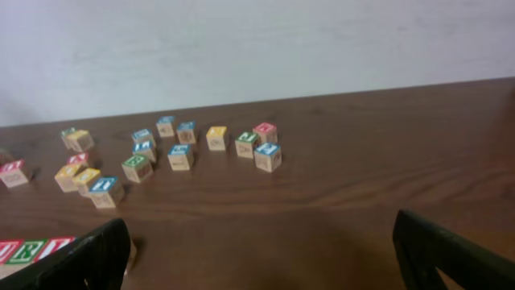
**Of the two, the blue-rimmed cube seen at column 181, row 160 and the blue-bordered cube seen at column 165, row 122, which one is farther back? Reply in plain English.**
Of the blue-rimmed cube seen at column 181, row 160 and the blue-bordered cube seen at column 165, row 122, the more remote from the camera is the blue-bordered cube.

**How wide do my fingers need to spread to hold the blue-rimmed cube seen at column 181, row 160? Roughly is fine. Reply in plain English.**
A grasp on the blue-rimmed cube seen at column 181, row 160 requires a jaw opening of about 4 cm.

